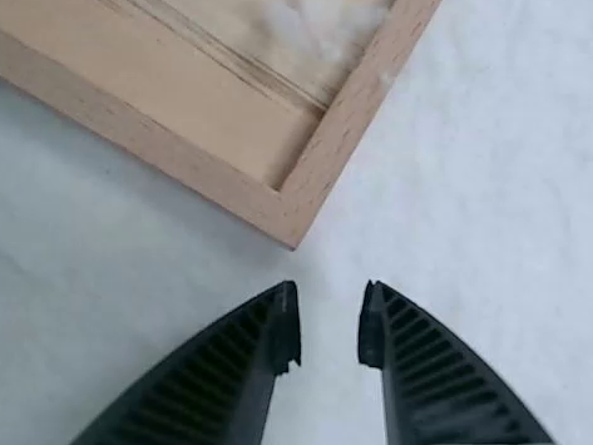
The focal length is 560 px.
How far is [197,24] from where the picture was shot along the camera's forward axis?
0.135 m

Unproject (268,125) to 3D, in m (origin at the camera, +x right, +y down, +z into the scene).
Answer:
(-0.007, -0.023, 0.137)

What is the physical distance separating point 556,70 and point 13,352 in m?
0.154

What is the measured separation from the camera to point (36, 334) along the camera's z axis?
0.425 feet

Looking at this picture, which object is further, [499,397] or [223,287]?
[223,287]

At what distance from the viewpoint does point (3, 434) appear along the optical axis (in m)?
0.130

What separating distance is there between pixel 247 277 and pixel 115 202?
3.5cm

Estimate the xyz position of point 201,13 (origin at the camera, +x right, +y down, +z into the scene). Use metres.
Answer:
(-0.022, -0.049, 0.135)

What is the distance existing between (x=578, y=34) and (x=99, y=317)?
0.481ft

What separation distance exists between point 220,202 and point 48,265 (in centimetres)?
4.2

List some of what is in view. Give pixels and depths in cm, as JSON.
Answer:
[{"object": "counter", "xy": [574, 173], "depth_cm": 15.2}, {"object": "wooden tray", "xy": [334, 133], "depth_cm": 13.2}]

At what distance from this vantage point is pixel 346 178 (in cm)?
14.3

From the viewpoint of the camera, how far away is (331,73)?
0.459 ft

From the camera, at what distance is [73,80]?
0.405 ft

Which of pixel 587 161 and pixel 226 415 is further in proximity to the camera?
pixel 587 161

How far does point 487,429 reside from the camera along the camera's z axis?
0.084m

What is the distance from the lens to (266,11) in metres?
0.137
